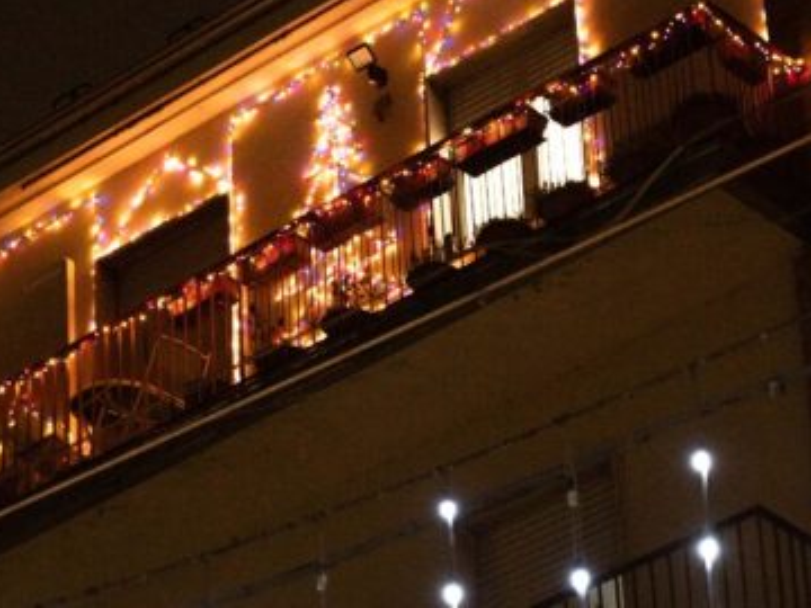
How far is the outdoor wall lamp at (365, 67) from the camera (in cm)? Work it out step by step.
Edge pixels: (355, 45), (382, 88)
Physical span ≈ 31.3 cm
Span in the image = √((382 − 355)² + (88 − 45)²) = 51 px
Focal length ≈ 3030 px
Depth = focal length × physical span / span in the image = 3030 × 31.3 / 51 = 1859.6 cm
